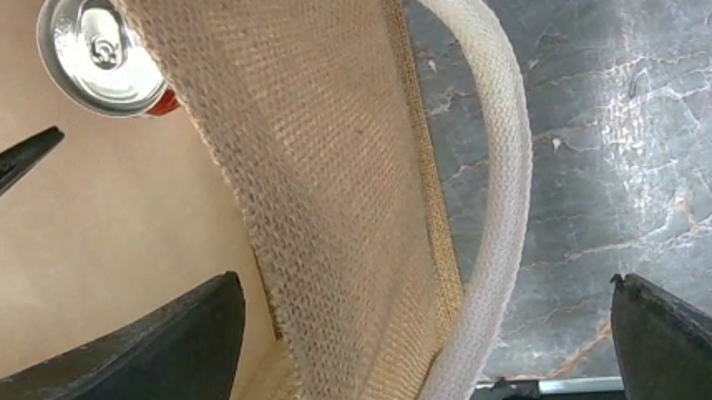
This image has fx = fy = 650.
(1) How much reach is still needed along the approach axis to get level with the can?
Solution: 5in.
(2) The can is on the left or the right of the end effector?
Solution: Left.
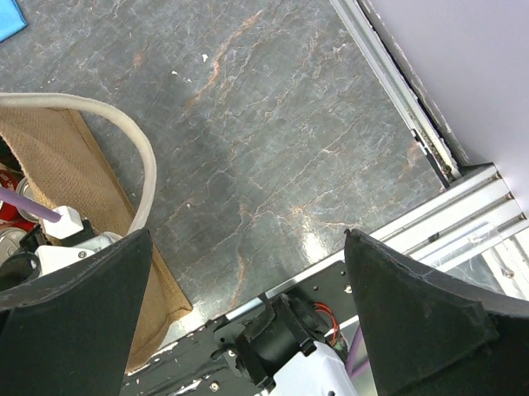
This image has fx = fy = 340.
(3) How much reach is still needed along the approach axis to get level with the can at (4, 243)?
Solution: 4in.
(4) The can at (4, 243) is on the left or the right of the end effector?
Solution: Left.
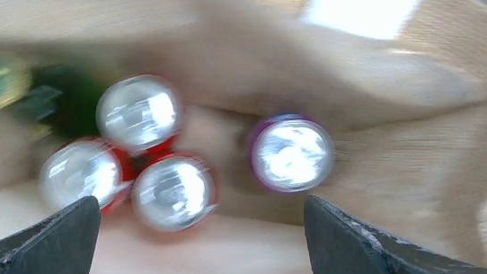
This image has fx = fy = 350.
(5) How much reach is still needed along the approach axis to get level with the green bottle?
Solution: 4in.
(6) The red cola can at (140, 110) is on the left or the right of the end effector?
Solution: Left.
